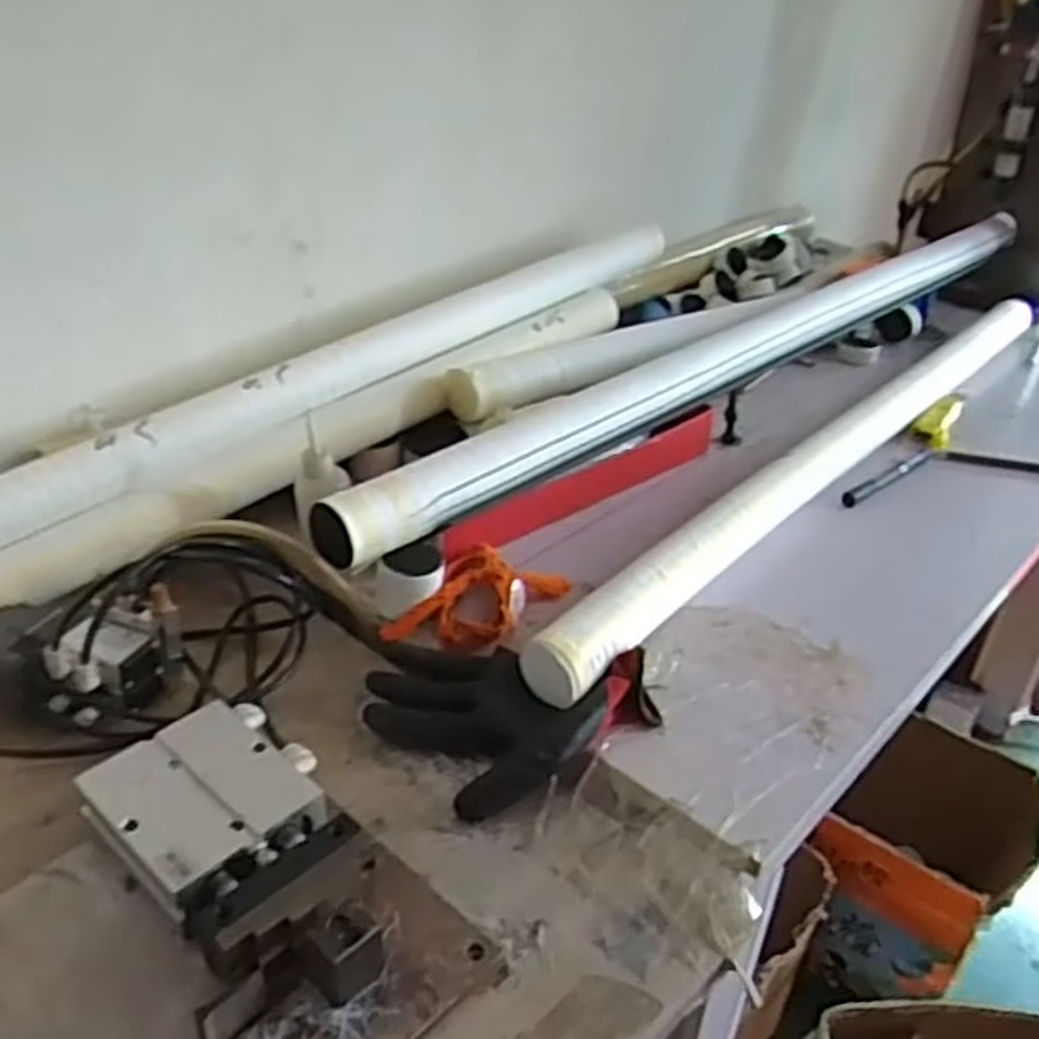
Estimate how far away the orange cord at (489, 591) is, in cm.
74.8
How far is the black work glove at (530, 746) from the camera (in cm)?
64.6
